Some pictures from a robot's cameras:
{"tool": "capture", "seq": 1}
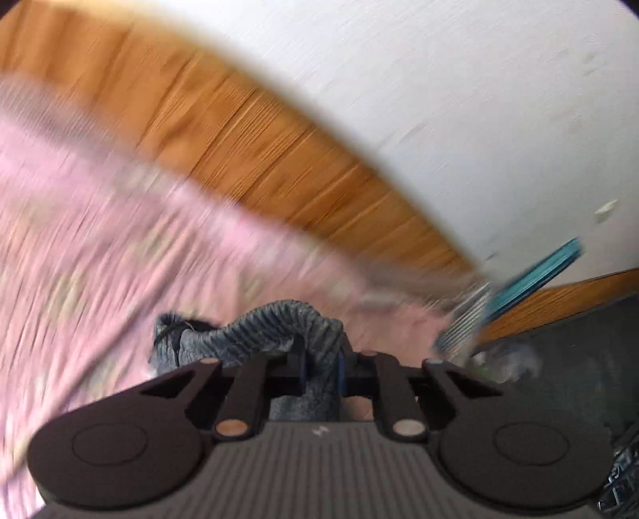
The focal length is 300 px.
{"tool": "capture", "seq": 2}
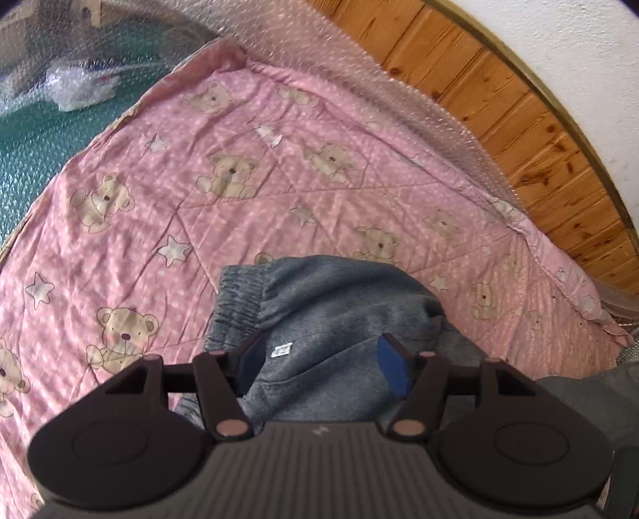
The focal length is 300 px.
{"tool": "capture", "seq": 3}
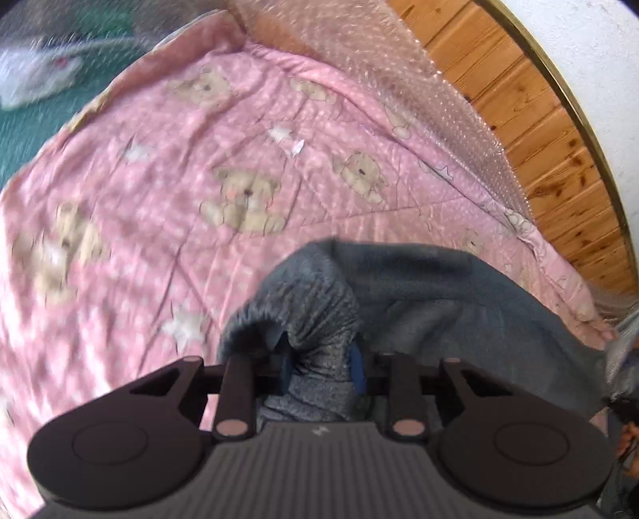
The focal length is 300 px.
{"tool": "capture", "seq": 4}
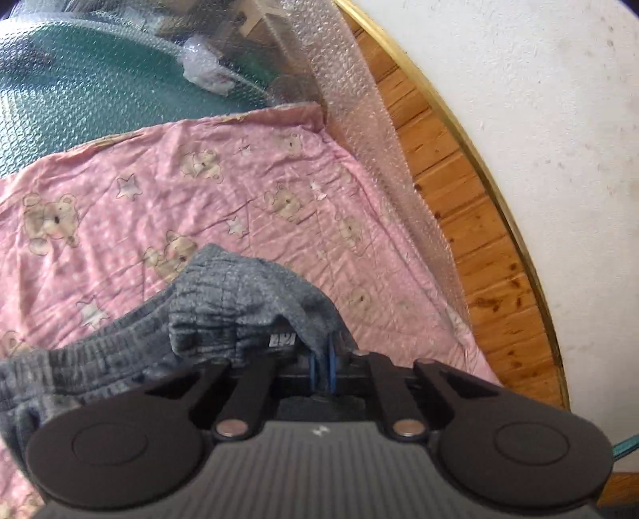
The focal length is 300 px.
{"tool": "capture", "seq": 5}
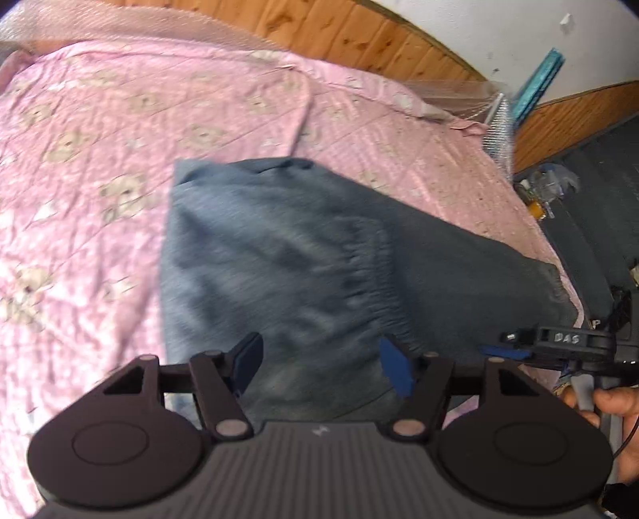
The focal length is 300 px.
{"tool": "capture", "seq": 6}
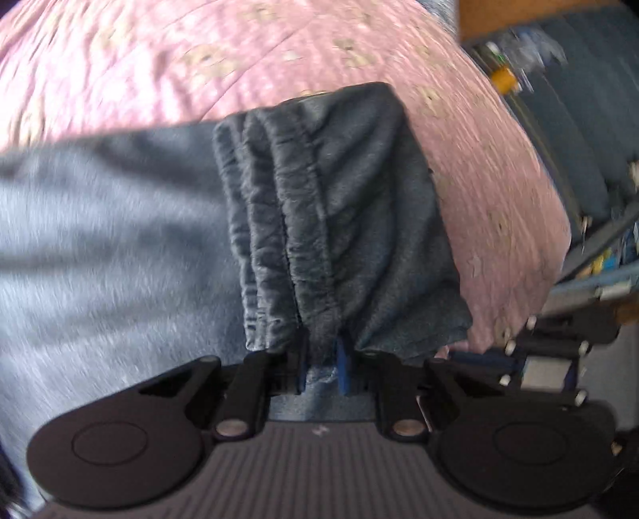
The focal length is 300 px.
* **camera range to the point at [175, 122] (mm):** 177
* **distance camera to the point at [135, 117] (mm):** 165
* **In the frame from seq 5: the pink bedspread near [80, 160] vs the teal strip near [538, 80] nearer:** pink bedspread
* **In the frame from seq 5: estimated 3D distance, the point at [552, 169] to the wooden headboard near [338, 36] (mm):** 1506
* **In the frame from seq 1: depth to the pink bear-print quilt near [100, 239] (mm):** 294
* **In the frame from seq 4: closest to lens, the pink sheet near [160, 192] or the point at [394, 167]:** pink sheet near [160, 192]
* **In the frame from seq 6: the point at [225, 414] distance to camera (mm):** 63
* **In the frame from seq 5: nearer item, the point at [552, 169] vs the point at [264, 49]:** point at [264, 49]
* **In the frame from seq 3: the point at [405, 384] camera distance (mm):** 79
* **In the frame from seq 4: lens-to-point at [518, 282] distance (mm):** 516
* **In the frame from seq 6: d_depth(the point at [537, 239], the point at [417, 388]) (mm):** 266
